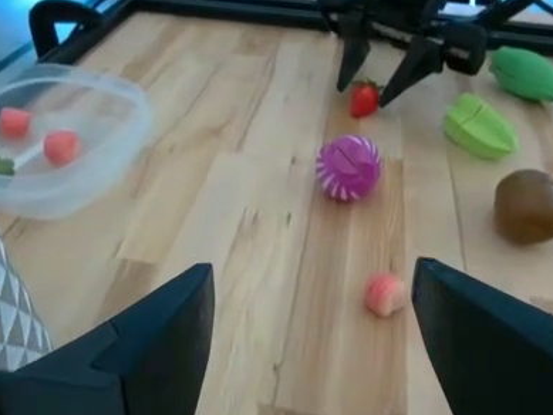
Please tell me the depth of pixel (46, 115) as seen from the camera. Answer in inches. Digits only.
18.2

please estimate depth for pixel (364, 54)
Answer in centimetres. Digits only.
51.3

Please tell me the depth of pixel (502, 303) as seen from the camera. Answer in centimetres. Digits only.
8.0

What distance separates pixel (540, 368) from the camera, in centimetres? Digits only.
6.3

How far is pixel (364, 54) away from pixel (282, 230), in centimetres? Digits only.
25.6

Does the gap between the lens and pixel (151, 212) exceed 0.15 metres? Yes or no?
yes

